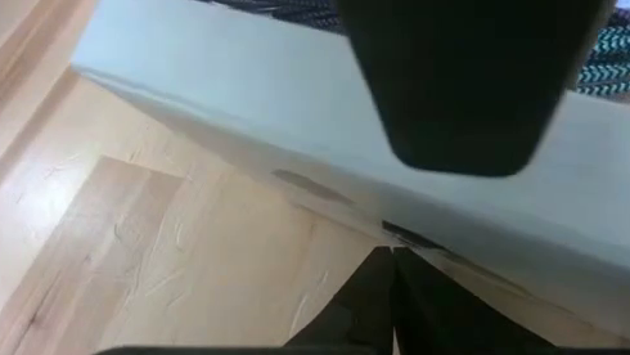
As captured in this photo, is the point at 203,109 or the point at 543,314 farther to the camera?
the point at 543,314

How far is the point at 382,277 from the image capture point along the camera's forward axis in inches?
3.29

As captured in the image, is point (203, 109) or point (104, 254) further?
point (104, 254)

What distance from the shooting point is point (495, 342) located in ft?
0.187

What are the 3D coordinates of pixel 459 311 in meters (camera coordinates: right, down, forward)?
(0.024, 0.022, 0.067)

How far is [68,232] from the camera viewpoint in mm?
153

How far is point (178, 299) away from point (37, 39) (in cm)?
15.5

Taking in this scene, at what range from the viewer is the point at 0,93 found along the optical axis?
0.644 ft

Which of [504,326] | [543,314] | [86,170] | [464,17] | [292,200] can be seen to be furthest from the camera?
[86,170]

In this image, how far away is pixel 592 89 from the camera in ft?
0.412

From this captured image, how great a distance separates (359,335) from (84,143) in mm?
151

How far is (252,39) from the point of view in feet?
0.216

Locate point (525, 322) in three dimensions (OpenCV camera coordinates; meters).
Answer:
(0.056, 0.039, 0.106)

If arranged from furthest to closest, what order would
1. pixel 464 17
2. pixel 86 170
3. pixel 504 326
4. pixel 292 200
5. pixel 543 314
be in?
pixel 86 170
pixel 292 200
pixel 543 314
pixel 504 326
pixel 464 17

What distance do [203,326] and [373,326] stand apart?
78 millimetres

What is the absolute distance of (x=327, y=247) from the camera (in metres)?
0.128

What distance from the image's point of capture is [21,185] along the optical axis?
16.8cm

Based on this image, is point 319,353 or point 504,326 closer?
point 319,353

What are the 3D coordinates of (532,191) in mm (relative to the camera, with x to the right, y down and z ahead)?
(27, 2, 49)

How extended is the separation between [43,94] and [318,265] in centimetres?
14.7

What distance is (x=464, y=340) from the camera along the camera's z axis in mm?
58

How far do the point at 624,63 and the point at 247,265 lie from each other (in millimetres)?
134

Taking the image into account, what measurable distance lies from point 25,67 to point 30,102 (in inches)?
0.91
